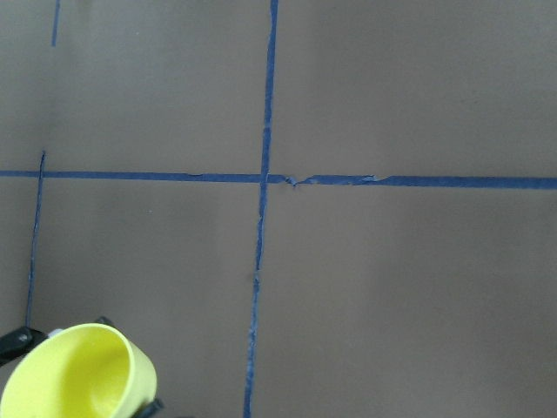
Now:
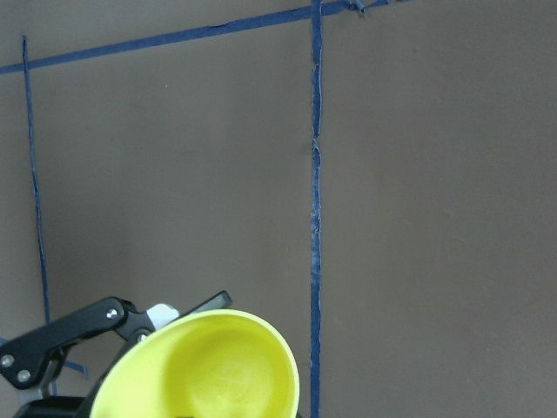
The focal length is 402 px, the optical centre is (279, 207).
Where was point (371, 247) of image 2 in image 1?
[291, 362]
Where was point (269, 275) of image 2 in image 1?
[213, 375]
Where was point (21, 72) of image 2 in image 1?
[36, 178]
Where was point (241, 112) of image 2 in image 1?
[204, 241]
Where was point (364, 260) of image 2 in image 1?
[285, 372]
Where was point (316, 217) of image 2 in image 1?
[253, 332]
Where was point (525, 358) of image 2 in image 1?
out of view
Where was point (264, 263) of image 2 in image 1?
[210, 364]
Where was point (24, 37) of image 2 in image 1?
[44, 153]
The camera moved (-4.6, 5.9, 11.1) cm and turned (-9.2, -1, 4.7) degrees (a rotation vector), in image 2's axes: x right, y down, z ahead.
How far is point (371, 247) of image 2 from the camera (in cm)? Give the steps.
In image 1: (291, 362)
Lens distortion: small
Corrected for the turn = (291, 362) rotated by (9.2, 1, -4.7) degrees = (307, 290)
Shift in x = 307 - 371 = -64 px
Pixels from centre = 307 - 279 = 28 px
Depth = (focal length * move right - pixels from centre * move ahead) / shift = (402 * (-4.6) - 28 * 11.1) / (-64) = (-1849.2 - 310.8) / (-64) = -2160 / (-64) = 33.8 cm
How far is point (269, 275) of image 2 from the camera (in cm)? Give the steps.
In image 1: (213, 375)
Lens distortion: small
Corrected for the turn = (213, 375) rotated by (9.2, 1, -4.7) degrees = (234, 307)
Shift in x = 234 - 269 = -35 px
Pixels from centre = 234 - 279 = -45 px
Depth = (focal length * move right - pixels from centre * move ahead) / shift = (402 * (-4.6) - (-45) * 11.1) / (-35) = (-1849.2 - (-499.5)) / (-35) = -1349.7 / (-35) = 38.6 cm
